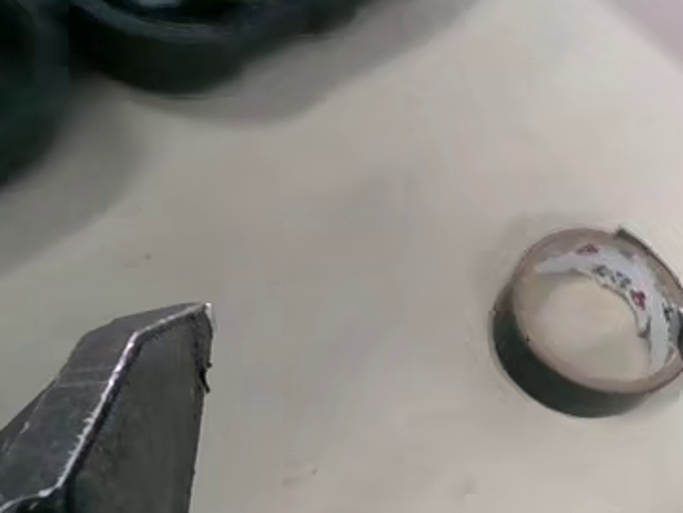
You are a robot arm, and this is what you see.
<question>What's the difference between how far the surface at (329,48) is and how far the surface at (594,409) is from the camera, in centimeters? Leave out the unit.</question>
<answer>5.0</answer>
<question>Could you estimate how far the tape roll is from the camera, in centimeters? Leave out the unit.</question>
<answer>19.6</answer>
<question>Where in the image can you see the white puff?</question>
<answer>not in this picture</answer>
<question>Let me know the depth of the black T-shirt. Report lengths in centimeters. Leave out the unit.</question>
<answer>not in the image</answer>
